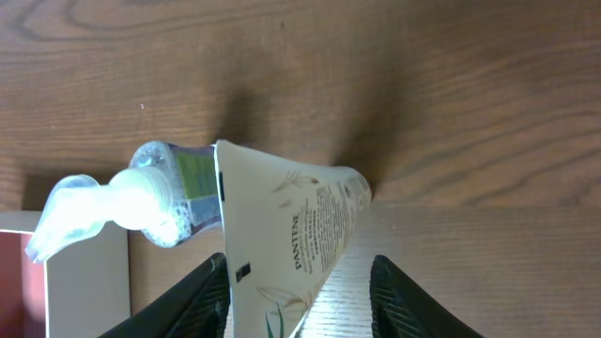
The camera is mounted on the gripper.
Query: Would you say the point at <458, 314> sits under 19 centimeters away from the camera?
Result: no
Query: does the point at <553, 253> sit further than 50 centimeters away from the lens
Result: no
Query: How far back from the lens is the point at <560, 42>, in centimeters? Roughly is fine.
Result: 23 centimeters
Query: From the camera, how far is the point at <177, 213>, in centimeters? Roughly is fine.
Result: 22 centimeters
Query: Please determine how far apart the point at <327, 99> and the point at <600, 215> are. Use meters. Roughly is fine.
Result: 0.23 meters
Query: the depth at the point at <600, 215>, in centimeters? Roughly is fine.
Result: 23 centimeters
